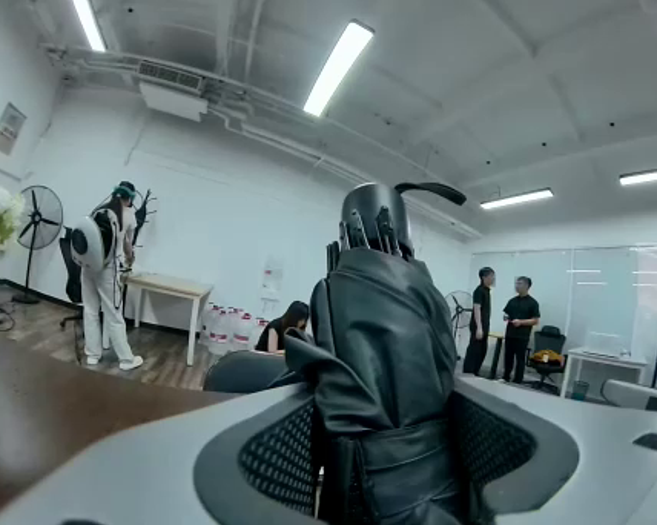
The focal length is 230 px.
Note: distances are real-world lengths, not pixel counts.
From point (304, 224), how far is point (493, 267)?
356.6 centimetres

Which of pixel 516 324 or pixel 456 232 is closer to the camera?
pixel 516 324

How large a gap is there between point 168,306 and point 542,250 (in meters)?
5.653

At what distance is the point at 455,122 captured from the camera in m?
2.481

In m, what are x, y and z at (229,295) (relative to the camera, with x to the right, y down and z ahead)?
(-1.264, 0.408, 2.939)

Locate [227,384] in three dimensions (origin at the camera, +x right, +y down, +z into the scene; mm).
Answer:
(-328, 375, 679)

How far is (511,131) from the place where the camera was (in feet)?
7.643

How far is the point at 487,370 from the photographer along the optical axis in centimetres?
286.9

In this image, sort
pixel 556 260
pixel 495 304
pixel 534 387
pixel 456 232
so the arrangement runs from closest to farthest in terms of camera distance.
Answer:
pixel 534 387, pixel 556 260, pixel 495 304, pixel 456 232

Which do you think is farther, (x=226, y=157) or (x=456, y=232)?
(x=456, y=232)

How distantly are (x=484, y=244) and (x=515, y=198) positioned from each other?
1.787 meters

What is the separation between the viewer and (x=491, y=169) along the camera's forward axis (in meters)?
3.146

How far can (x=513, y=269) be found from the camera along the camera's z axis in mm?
3335

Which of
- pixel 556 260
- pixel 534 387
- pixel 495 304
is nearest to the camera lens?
pixel 534 387

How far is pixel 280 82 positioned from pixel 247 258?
2.315 m

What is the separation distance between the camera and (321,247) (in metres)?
3.373

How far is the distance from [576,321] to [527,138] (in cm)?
283.4

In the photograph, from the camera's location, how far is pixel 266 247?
10.220 feet

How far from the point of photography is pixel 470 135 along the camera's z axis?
9.100 ft

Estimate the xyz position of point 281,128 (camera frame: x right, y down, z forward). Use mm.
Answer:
(-715, -1874, 3081)

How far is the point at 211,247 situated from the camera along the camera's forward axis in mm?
2899

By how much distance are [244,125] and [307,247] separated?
5.769ft

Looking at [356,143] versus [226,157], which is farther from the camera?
[356,143]
